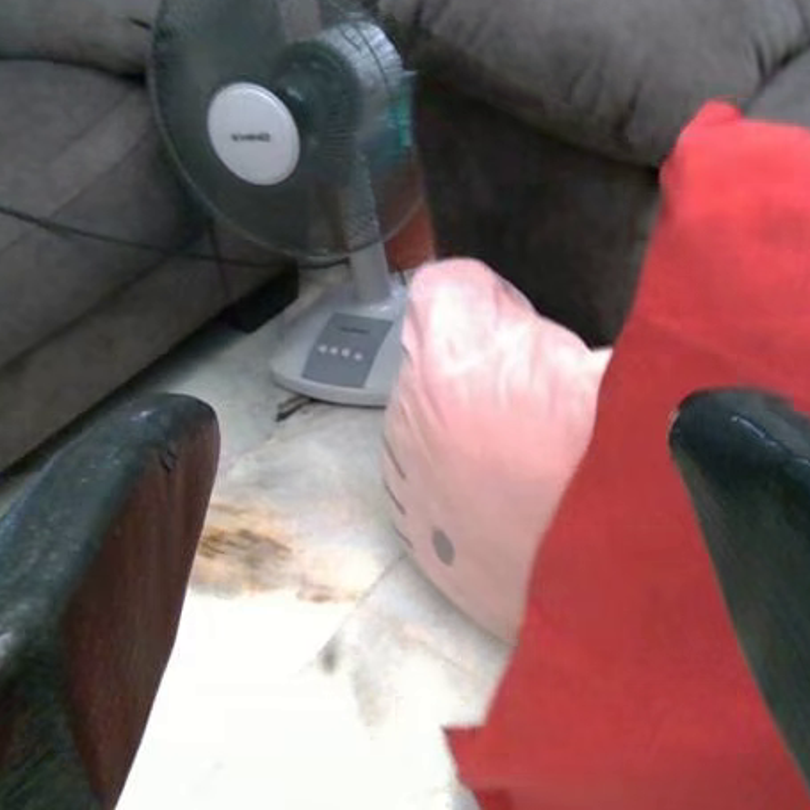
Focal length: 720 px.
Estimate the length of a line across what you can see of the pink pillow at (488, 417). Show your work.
Physical span: about 29.4 cm
Edges: (450, 598), (516, 290)
Span in pixels = sqrt((516 - 450)^2 + (598 - 290)^2) = 315 px
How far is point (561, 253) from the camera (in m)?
0.585
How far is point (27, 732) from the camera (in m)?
0.056
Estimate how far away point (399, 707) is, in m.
0.668
